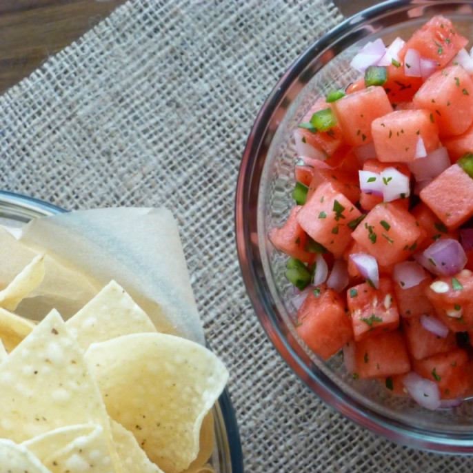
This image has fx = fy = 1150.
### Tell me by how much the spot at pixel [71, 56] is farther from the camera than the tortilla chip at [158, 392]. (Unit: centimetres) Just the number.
6.8

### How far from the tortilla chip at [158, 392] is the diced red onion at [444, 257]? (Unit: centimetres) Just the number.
10.6

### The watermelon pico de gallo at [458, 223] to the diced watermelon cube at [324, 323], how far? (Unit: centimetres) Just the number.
5.7

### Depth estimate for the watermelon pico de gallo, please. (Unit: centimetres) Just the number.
36.3

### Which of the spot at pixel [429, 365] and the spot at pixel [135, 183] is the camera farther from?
spot at pixel [135, 183]

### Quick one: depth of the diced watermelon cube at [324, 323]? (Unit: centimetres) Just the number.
38.2

